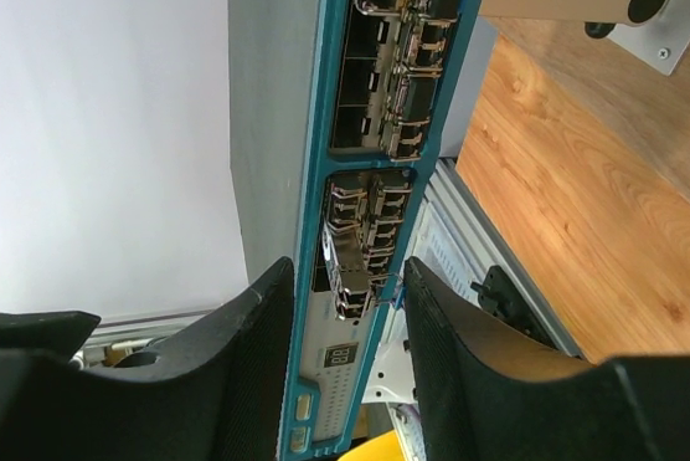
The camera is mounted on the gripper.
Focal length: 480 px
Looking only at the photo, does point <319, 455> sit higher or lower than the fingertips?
lower
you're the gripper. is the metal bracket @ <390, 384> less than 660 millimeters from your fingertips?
yes
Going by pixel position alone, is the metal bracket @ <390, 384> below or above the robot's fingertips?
below
